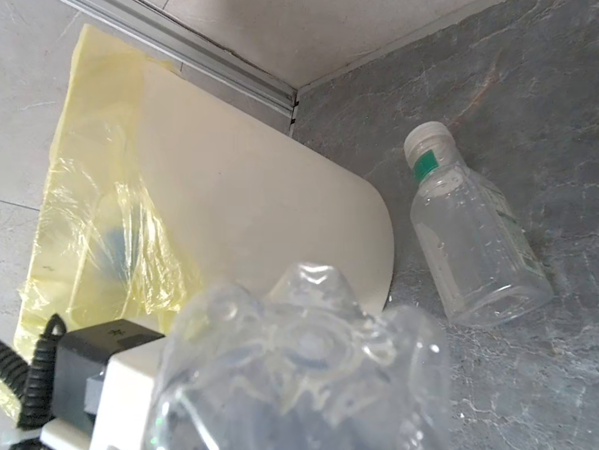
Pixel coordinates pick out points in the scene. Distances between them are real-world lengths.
Please determine how far apart the point at 527,432 and the point at 18,103 are. Reply in plain English. -> The segment joining the point at 527,432 and the point at 18,103 has a length of 65.1 cm.
Work out how far the point at 527,432 is from the camera's viewpoint. Reply in plain English. -> In this image, the depth of the point at 527,432 is roughly 24.9 cm.
please estimate depth for the point at 18,103
Reply in plain English. -> Looking through the camera, the point at 18,103 is about 50.8 cm away.
Looking at this photo, what's the depth of the point at 65,175? Reply in plain English. -> The estimated depth of the point at 65,175 from the camera is 21.0 cm.
Estimate how far from the lens the point at 68,32 is. Reply in plain English. -> The point at 68,32 is at a depth of 53.7 cm.
